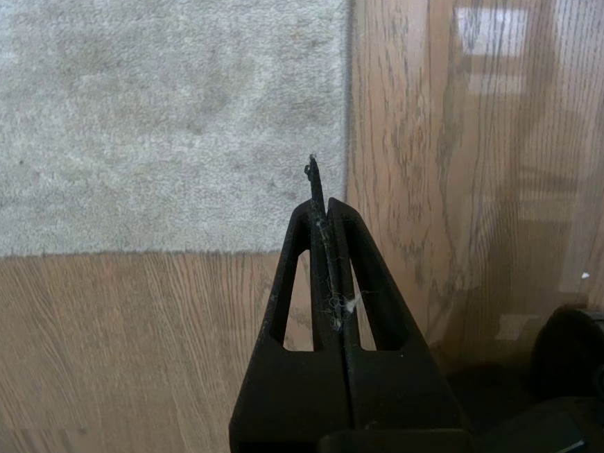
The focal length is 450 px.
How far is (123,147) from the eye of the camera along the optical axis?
455mm

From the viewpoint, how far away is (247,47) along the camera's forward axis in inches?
16.38

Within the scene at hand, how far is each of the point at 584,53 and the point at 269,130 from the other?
1.006 ft

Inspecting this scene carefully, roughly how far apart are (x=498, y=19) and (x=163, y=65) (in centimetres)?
31.5

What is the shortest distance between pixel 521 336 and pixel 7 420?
2.384ft

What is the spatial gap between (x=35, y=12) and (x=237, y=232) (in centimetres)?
28.0

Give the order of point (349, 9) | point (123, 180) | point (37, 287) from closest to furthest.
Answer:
point (349, 9) < point (123, 180) < point (37, 287)

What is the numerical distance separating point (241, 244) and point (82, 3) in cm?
27.2

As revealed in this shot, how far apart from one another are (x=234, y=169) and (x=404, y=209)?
189 millimetres

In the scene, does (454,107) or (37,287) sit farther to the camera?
(37,287)

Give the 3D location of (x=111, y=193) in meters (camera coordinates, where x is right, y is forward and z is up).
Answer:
(-0.205, 0.475, 0.035)

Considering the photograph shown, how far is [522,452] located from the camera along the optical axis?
13.93 inches

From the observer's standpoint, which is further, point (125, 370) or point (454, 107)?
point (125, 370)

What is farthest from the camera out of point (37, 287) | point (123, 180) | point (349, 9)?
point (37, 287)

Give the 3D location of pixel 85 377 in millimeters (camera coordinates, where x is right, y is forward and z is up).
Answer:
(-296, 596, -205)

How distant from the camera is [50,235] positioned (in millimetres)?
498

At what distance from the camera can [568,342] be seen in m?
0.502

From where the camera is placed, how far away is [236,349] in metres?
0.573

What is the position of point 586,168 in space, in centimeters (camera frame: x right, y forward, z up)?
(29.7, 47.9, 6.1)

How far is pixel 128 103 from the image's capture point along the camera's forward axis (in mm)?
437

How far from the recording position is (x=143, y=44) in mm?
416

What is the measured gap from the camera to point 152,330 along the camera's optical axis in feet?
1.844
